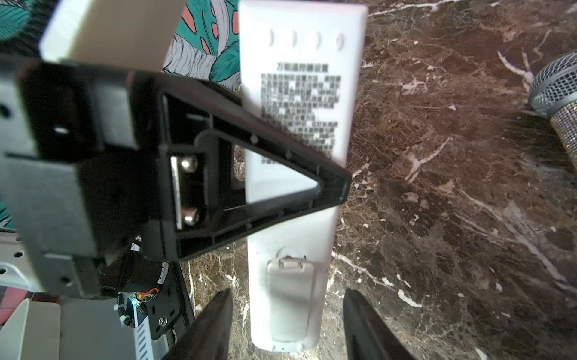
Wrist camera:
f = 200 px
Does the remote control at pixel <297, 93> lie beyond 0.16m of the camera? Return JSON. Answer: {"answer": false}
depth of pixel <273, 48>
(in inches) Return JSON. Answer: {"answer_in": 3}
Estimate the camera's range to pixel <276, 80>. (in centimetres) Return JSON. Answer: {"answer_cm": 8}
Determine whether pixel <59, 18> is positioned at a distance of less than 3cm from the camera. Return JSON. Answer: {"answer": false}
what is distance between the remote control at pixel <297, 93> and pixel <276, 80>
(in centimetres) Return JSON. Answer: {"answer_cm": 1}
